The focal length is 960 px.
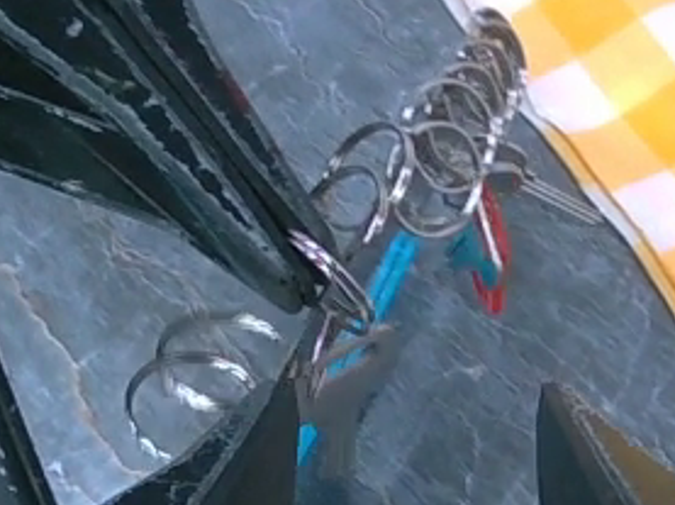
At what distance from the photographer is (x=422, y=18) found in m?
0.34

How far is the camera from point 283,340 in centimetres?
29.1

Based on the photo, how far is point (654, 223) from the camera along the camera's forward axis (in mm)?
292

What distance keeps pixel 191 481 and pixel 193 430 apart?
0.18m

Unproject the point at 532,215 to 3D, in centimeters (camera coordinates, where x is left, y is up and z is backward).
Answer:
(-6.3, 1.2, -30.4)

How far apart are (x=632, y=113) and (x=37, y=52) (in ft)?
0.74

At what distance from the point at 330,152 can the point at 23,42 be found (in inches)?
7.53

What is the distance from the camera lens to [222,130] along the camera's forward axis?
0.471 feet

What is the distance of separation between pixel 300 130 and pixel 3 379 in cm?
12.2

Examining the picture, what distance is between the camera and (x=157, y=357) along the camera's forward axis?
28.8 cm

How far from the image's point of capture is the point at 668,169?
30.1 cm

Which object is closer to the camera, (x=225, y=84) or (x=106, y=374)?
(x=225, y=84)

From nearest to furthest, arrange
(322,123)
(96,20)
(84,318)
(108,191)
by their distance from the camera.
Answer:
(96,20)
(108,191)
(84,318)
(322,123)

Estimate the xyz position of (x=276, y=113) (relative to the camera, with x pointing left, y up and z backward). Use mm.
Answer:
(20, 47, -328)

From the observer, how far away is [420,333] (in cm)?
28.9

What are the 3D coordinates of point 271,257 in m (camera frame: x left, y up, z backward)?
(0.010, -0.001, -0.147)

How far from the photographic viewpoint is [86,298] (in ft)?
0.99

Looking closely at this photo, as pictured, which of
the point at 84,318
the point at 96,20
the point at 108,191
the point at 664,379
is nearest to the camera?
the point at 96,20

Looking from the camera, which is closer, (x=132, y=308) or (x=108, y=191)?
(x=108, y=191)

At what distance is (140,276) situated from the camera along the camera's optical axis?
305 millimetres

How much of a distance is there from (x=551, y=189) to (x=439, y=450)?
0.308 feet

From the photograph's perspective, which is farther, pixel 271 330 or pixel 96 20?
pixel 271 330

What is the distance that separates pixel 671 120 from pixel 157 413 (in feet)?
0.62
